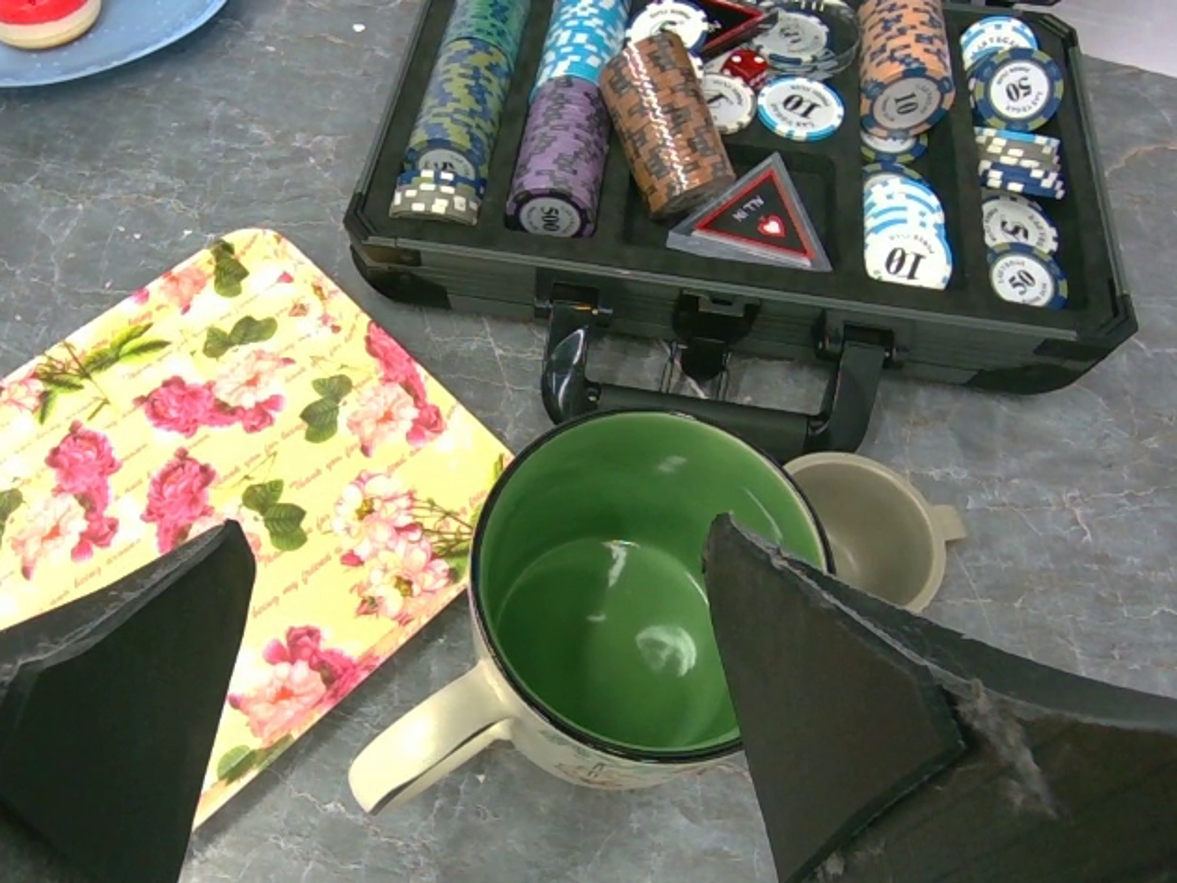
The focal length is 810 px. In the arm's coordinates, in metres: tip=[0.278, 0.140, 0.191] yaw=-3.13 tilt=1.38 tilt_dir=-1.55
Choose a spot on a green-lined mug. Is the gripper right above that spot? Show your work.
Green-lined mug: pixel (595, 684)
Going straight down, the gripper lands at: (481, 642)
Gap right in the image ≈ 0.042 m
Gap up in the image ≈ 0.012 m, ignoring height (the point only appears below the landing spot because of the viewpoint)
Image right, in the arm's axes = (cos(yaw), sin(yaw)) = (cos(-3.13), sin(-3.13)) = (-1.000, -0.012)
Image up, in the arm's axes = (-sin(yaw), cos(yaw)) = (0.012, -1.000)
Move = gap right * image right + gap up * image up = 0.042 * (-1.000, -0.012) + 0.012 * (0.012, -1.000) = (-0.042, -0.013) m
New position = tip + move = (0.278, 0.140) + (-0.042, -0.013) = (0.236, 0.127) m
Distance to move = sqrt((-0.042)^2 + (-0.013)^2) = 0.044 m
Lined up (within 0.02 m)? 0.044 >= 0.02, so no
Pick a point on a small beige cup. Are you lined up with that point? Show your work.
Small beige cup: pixel (891, 531)
Going straight down, the gripper lands at: (481, 642)
Gap right in the image ≈ 0.153 m
Gap up in the image ≈ 0.060 m
Image right, in the arm's axes = (cos(yaw), sin(yaw)) = (cos(-3.13), sin(-3.13)) = (-1.000, -0.012)
Image up, in the arm's axes = (-sin(yaw), cos(yaw)) = (0.012, -1.000)
Move = gap right * image right + gap up * image up = 0.153 * (-1.000, -0.012) + 0.060 * (0.012, -1.000) = (-0.152, -0.062) m
New position = tip + move = (0.278, 0.140) + (-0.152, -0.062) = (0.126, 0.078) m
Distance to move = sqrt((-0.152)^2 + (-0.062)^2) = 0.164 m
Lined up (within 0.02 m)? 0.164 >= 0.02, so no
